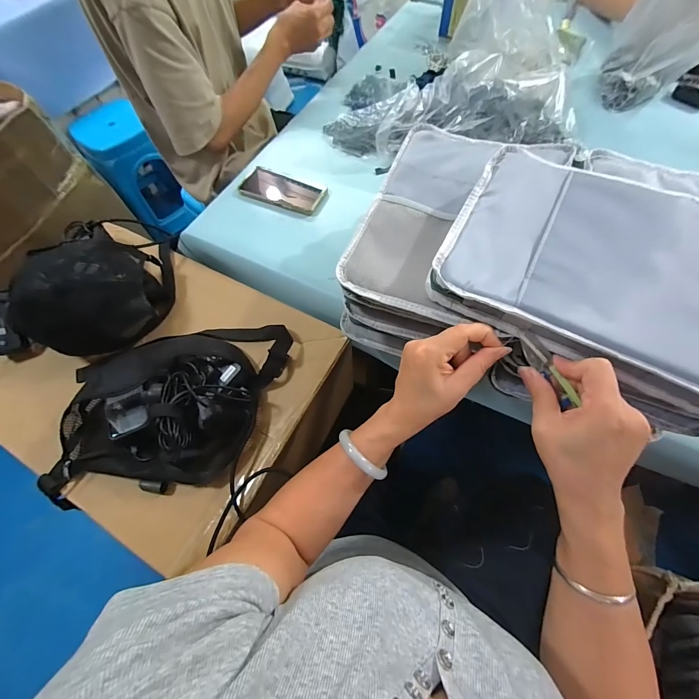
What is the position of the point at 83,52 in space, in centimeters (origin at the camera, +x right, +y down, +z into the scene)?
(-95.0, -105.9, 117.4)

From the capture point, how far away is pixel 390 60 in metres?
0.850

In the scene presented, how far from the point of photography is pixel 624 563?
10.66 inches

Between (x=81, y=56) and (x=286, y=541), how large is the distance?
174.6 centimetres

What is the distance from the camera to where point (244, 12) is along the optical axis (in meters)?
0.799

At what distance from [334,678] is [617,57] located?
45.13 inches

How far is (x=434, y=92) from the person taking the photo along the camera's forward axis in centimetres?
61.7

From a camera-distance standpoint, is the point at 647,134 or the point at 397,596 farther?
the point at 647,134

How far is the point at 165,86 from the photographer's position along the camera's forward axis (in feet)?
1.962

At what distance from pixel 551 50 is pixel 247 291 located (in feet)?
2.717

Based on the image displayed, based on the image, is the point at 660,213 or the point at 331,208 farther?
the point at 331,208

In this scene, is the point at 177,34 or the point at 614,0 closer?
the point at 177,34

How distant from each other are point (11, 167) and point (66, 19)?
0.636 meters

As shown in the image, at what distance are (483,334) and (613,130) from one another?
2.661ft

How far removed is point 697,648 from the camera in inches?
19.47

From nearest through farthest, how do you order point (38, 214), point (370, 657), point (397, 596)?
point (370, 657) → point (397, 596) → point (38, 214)

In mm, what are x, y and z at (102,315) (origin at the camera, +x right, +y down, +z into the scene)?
(-376, -52, 500)

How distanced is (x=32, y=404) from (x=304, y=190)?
594 millimetres

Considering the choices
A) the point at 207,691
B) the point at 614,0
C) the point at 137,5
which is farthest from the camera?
the point at 614,0

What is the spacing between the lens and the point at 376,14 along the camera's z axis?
5.449ft

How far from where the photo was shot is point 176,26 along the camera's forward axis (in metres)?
0.566

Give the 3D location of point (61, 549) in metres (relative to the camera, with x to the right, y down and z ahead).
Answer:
(-1.018, 0.705, 1.162)

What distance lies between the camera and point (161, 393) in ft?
1.442
